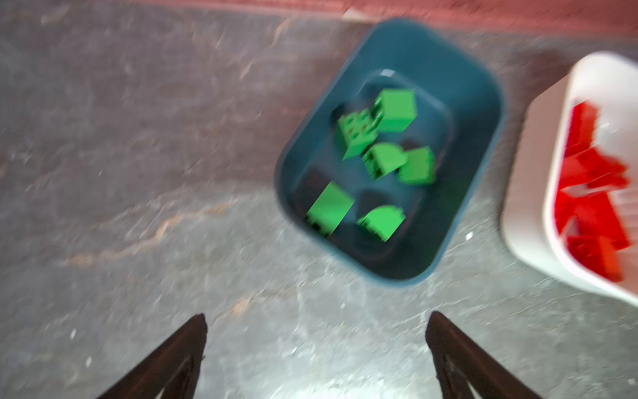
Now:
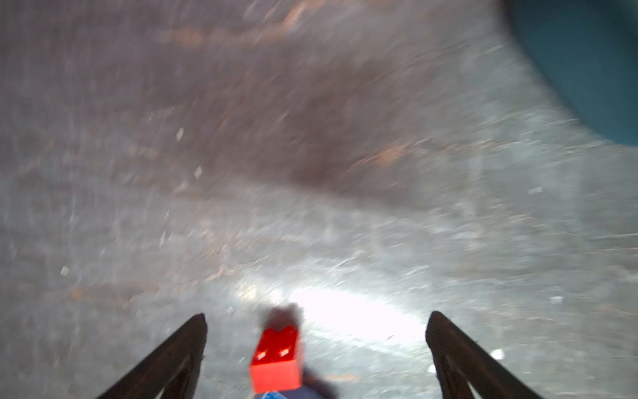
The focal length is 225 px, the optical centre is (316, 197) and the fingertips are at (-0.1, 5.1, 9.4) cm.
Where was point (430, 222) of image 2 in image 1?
[278, 349]
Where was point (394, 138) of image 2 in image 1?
[240, 295]
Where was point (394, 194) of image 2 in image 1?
[248, 335]
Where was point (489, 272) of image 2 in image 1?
[329, 376]
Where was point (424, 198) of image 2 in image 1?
[270, 332]
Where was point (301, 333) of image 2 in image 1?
out of view
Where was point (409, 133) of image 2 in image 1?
[251, 289]
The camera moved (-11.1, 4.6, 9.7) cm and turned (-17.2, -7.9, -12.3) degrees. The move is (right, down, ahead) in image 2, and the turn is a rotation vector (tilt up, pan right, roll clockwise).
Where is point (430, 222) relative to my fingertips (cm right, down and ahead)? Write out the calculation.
Same point in image 1: (278, 349)
Lens distortion: small
Corrected for the turn = (278, 349) rotated by (17.2, 7.9, 12.3) degrees = (292, 257)
Shift in x = 292 - 430 = -138 px
Pixels from centre = 292 - 316 = -24 px
Depth = (focal length × move right - pixels from centre × move ahead) / shift = (225 × (-11.1) - (-24) × 9.7) / (-138) = (-2497.5 - (-232.8)) / (-138) = -2264.7 / (-138) = 16.4 cm
Right of the camera = (x - centre x) × depth / focal length = (430 - 316) × 16.4 / 225 = 8.3 cm
Down from the camera = (y - centre y) × depth / focal length = (222 - 197) × 16.4 / 225 = 1.8 cm
Offset = (right, down, depth) - fingertips = (8.3, 1.8, 16.4) - (-0.1, 5.1, 9.4) = (8.4, -3.3, 7.0) cm
Between the fingers? no
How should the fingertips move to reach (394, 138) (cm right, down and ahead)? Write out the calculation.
Same point in image 1: (240, 295)
Lens distortion: small
Corrected for the turn = (240, 295) rotated by (17.2, 7.9, 12.3) degrees = (267, 207)
Shift in x = 267 - 394 = -127 px
Pixels from centre = 267 - 316 = -49 px
Depth = (focal length × move right - pixels from centre × move ahead) / shift = (225 × (-11.1) - (-49) × 9.7) / (-127) = (-2497.5 - (-475.3)) / (-127) = -2022.2 / (-127) = 15.9 cm
Right of the camera ≈ 5.5 cm
Down from the camera ≈ -3.9 cm
Offset = (right, down, depth) - fingertips = (5.5, -3.9, 15.9) - (-0.1, 5.1, 9.4) = (5.6, -9.0, 6.5) cm
Between the fingers? no
